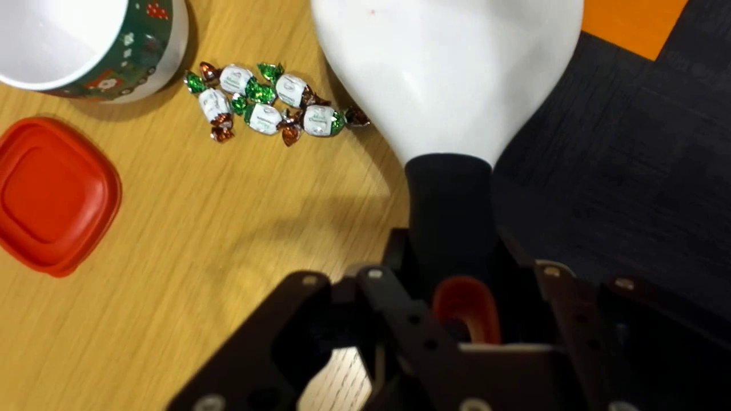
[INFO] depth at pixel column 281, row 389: 0.082 metres
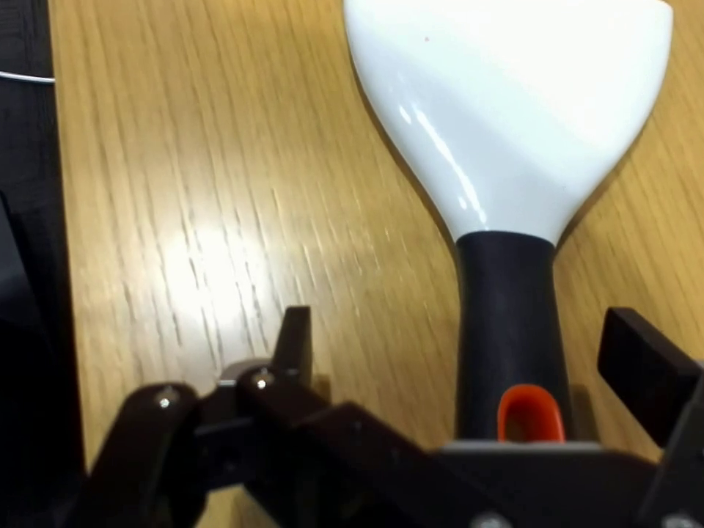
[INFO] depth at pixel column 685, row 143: 0.247 metres
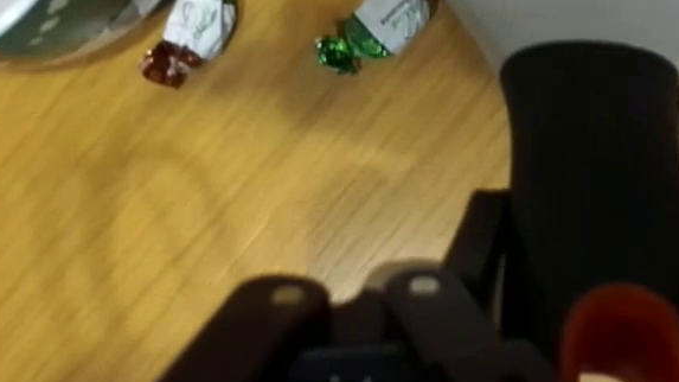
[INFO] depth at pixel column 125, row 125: 0.316 metres
